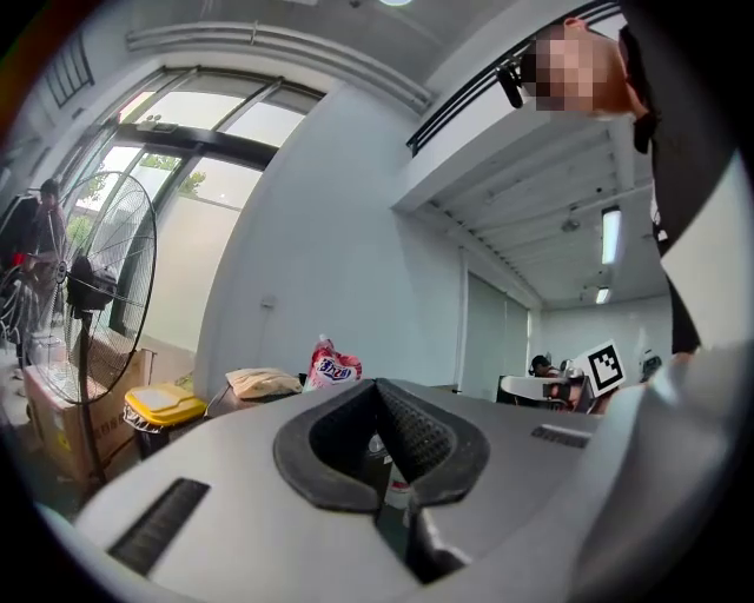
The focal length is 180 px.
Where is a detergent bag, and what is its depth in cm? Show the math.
Location: (335, 366)
Opposite edges: (310, 362), (362, 375)
Size in the image = sqrt((362 - 310)^2 + (375 - 362)^2) = 54 px
Physical size ≈ 19.6 cm
Distance from the camera = focal length * physical size / size in the image = 180 * 19.6 / 54 = 65.3 cm
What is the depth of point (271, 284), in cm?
106.2
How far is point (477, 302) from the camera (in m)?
2.501
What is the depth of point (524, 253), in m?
2.250
